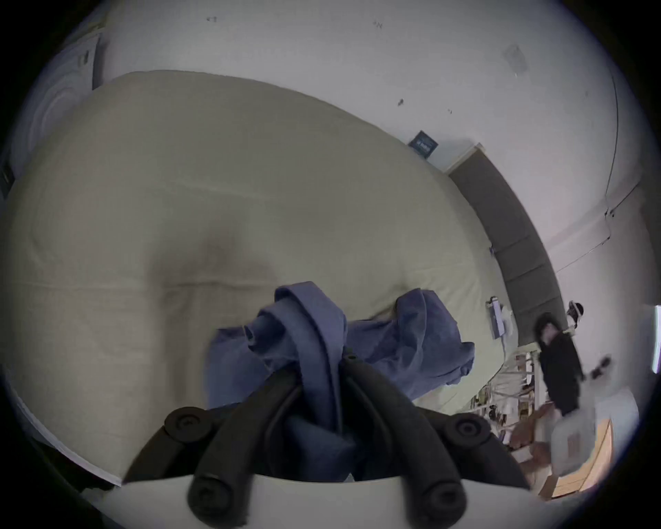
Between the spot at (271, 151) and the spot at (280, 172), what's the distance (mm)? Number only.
60
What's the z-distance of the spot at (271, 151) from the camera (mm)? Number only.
310
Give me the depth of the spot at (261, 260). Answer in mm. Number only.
222
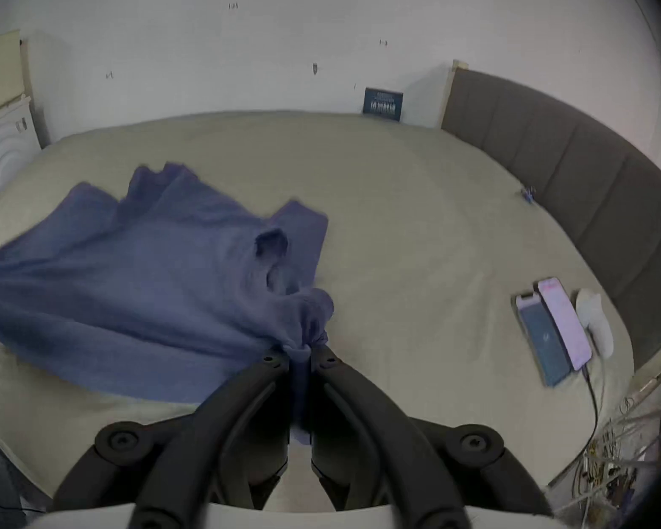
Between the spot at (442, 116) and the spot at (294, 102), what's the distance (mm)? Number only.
659
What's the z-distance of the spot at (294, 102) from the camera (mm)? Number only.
849
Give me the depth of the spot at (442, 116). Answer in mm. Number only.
873
